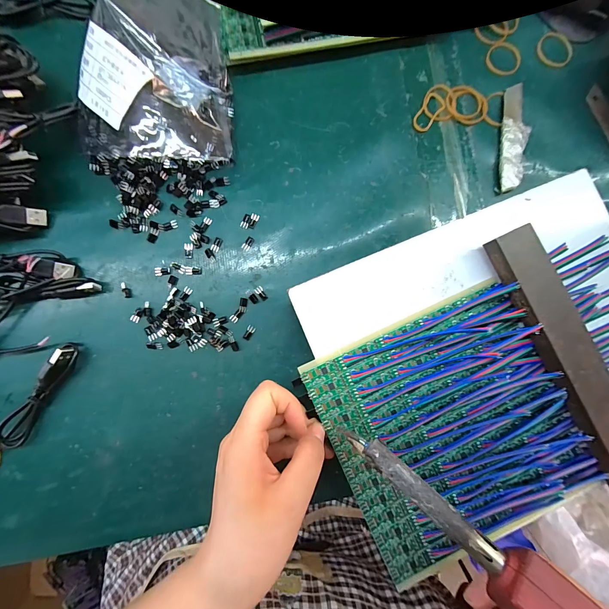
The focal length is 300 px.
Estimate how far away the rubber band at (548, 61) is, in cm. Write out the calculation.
Edge pixels: (535, 49), (573, 49)
Actual size ≈ 3.5 cm
Size in the image = 573 − 535 = 38 px
Distance from the camera = focal length × actual size ÷ size in the image = 300 × 3.5 ÷ 38 = 27.6 cm
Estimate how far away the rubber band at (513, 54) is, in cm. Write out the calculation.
Edge pixels: (485, 59), (521, 59)
Actual size ≈ 3.4 cm
Size in the image = 521 − 485 = 36 px
Distance from the camera = focal length × actual size ÷ size in the image = 300 × 3.4 ÷ 36 = 28.3 cm
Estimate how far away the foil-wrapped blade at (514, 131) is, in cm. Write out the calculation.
Edge pixels: (519, 83), (511, 190)
Actual size ≈ 9.5 cm
Size in the image = √((519 − 511)² + (190 − 83)²) = 107 px
Distance from the camera = focal length × actual size ÷ size in the image = 300 × 9.5 ÷ 107 = 26.6 cm
